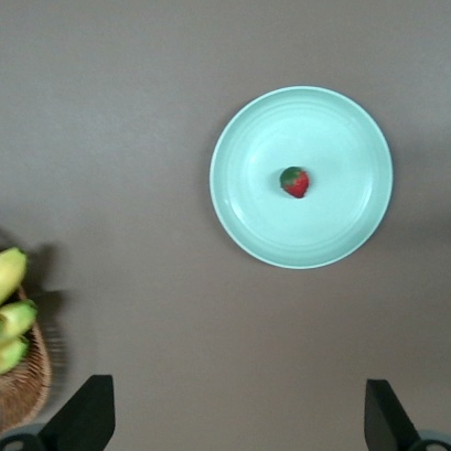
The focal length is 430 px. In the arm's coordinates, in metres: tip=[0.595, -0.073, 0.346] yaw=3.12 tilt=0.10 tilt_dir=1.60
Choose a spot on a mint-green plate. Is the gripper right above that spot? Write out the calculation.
Mint-green plate: pixel (309, 127)
Going straight down, the gripper lands at: (256, 242)
Offset right in the picture ≈ 0.061 m
Offset up in the picture ≈ 0.128 m
Picture right, in the arm's axes = (cos(yaw), sin(yaw)) = (cos(3.12), sin(3.12)) = (-1.000, 0.022)
Picture up, in the arm's axes = (-sin(yaw), cos(yaw)) = (-0.022, -1.000)
Move = offset right * picture right + offset up * picture up = 0.061 * (-1.000, 0.022) + 0.128 * (-0.022, -1.000) = (-0.064, -0.127) m
Goal = tip + move = (0.595, -0.073) + (-0.064, -0.127) = (0.531, -0.200) m
Length of the move = sqrt((-0.064)^2 + (-0.127)^2) = 0.142 m
Lined up (within 0.02 m)? 0.142 >= 0.02, so no
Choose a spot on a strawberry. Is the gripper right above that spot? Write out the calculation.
Strawberry: pixel (293, 179)
Going straight down, the gripper lands at: (256, 242)
Offset right in the picture ≈ 0.041 m
Offset up in the picture ≈ 0.073 m
Picture right, in the arm's axes = (cos(yaw), sin(yaw)) = (cos(3.12), sin(3.12)) = (-1.000, 0.022)
Picture up, in the arm's axes = (-sin(yaw), cos(yaw)) = (-0.022, -1.000)
Move = offset right * picture right + offset up * picture up = 0.041 * (-1.000, 0.022) + 0.073 * (-0.022, -1.000) = (-0.043, -0.072) m
Goal = tip + move = (0.595, -0.073) + (-0.043, -0.072) = (0.552, -0.145) m
Length of the move = sqrt((-0.043)^2 + (-0.072)^2) = 0.084 m
Lined up (within 0.02 m)? 0.084 >= 0.02, so no
